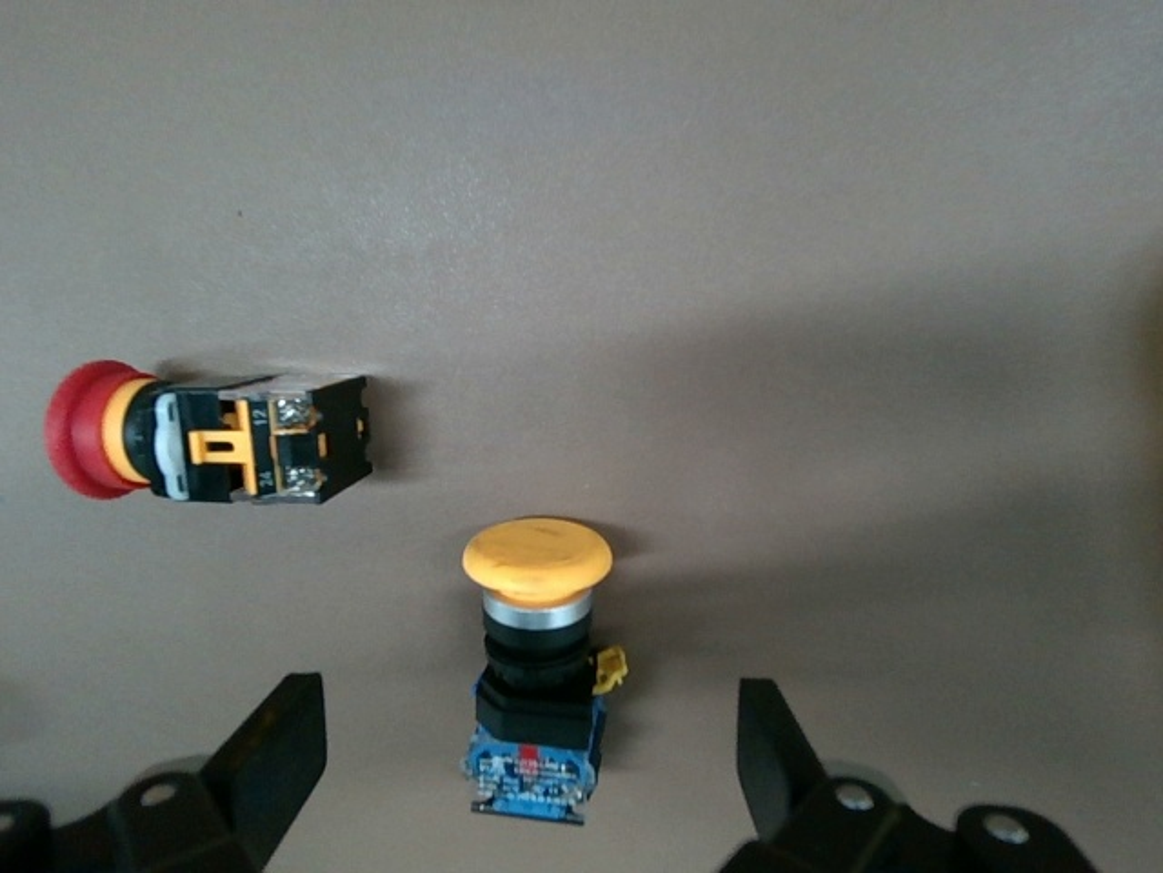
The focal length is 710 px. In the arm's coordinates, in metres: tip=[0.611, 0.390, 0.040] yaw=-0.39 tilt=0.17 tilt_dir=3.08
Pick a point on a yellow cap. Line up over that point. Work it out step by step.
Yellow cap: at (535, 562)
Going straight down, the gripper lands at: (554, 659)
Offset right in the image ~ -0.004 m
Offset up in the image ~ 0.025 m
Image right, in the arm's axes = (cos(yaw), sin(yaw)) = (cos(-0.39), sin(-0.39)) = (0.925, -0.380)
Image up, in the arm's axes = (-sin(yaw), cos(yaw)) = (0.380, 0.925)
Move = offset right * image right + offset up * image up = -0.004 * (0.925, -0.380) + 0.025 * (0.380, 0.925) = (0.006, 0.025) m
Target = tip + move = (0.611, 0.390) + (0.006, 0.025) = (0.617, 0.415) m
Length of the move = sqrt(0.006**2 + 0.025**2) = 0.026 m
Lined up already (within 0.02 m)? 0.026 >= 0.02, so no
